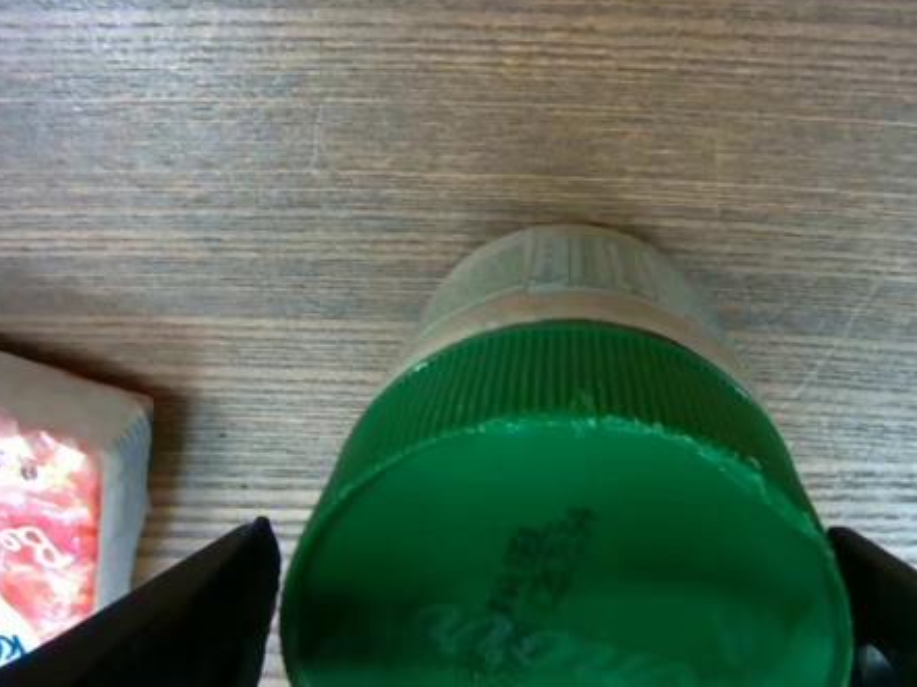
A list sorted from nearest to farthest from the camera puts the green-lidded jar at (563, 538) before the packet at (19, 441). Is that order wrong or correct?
correct
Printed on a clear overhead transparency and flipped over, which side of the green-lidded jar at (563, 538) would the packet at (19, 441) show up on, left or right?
right
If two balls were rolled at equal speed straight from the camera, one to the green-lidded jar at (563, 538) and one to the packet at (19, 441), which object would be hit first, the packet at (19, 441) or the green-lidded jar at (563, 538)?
the green-lidded jar
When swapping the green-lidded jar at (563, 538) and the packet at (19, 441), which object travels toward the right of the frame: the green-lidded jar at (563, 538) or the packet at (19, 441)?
the packet
